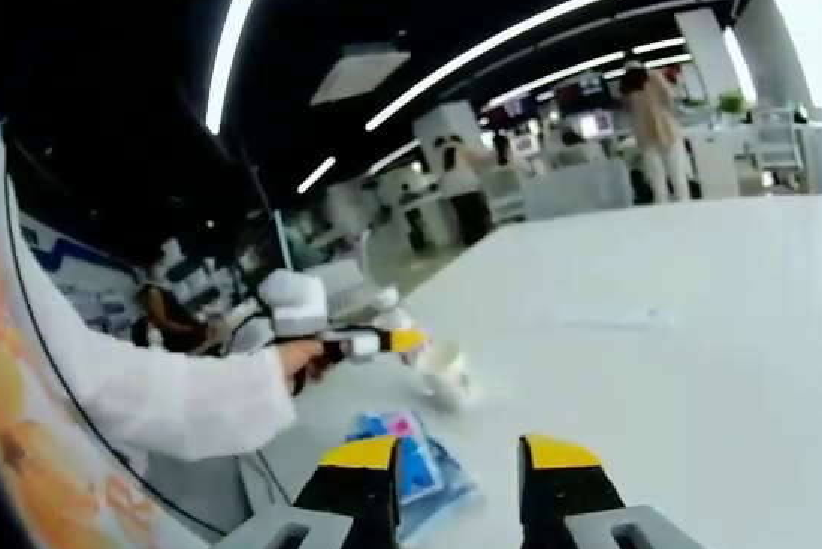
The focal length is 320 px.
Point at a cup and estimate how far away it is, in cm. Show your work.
Position in the image: (453, 386)
Edges: (427, 385), (465, 367)
Size in the image = √((465 − 427)² + (385 − 367)²) = 42 px
Real size ≈ 5.4 cm
Distance = focal length × real size ÷ size in the image = 320 × 5.4 ÷ 42 = 41.1 cm
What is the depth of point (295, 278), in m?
0.32
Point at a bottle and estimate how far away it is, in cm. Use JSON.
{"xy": [393, 317], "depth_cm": 43.5}
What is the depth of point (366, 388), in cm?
57.0
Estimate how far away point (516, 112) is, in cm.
322.3
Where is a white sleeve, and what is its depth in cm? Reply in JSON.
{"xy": [241, 397], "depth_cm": 25.8}
